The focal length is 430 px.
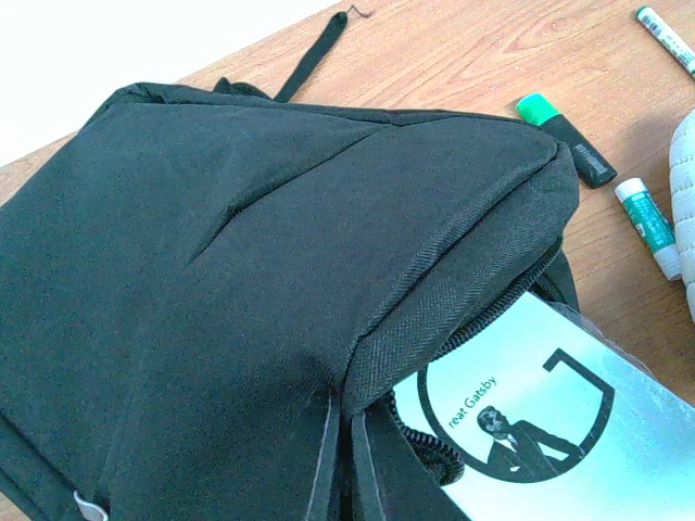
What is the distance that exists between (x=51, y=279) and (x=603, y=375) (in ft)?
1.158

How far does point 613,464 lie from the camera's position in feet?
0.729

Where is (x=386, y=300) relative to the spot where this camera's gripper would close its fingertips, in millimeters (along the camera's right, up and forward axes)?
(10, 25, 13)

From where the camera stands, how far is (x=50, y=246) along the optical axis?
0.967 feet

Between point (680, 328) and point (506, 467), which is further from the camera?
point (680, 328)

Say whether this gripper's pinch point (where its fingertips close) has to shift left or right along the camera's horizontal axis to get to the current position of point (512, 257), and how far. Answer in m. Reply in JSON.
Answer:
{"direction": "right", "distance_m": 0.047}

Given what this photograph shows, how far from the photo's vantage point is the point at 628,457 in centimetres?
22.2

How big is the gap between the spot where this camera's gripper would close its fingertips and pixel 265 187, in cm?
14.9

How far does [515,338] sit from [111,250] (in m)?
0.261

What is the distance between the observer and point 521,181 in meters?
0.134

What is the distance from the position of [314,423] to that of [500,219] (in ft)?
0.269

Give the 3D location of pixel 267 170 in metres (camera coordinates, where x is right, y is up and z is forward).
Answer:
(-0.041, 0.049, 0.228)

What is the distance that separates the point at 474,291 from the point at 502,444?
16.5cm

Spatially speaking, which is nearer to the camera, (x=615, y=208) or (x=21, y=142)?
(x=615, y=208)

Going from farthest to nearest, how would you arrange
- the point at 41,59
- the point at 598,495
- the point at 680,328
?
1. the point at 41,59
2. the point at 680,328
3. the point at 598,495

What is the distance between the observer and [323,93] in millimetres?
451

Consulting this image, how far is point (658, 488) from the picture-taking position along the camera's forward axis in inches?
8.41

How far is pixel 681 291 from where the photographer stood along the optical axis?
306 millimetres

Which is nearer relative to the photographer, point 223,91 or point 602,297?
point 602,297

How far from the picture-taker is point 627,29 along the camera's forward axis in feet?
1.380

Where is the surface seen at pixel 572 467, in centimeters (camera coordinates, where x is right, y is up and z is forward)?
(12.3, -10.9, 22.5)

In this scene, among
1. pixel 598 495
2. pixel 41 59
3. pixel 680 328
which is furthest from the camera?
pixel 41 59

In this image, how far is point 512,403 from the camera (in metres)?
0.244

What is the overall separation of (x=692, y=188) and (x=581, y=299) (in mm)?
104

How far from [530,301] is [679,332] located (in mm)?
122

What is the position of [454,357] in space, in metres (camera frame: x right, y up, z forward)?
(0.068, -0.058, 0.262)

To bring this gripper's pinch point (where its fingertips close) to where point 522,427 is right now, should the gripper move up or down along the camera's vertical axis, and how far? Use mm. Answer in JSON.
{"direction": "down", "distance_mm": 58}
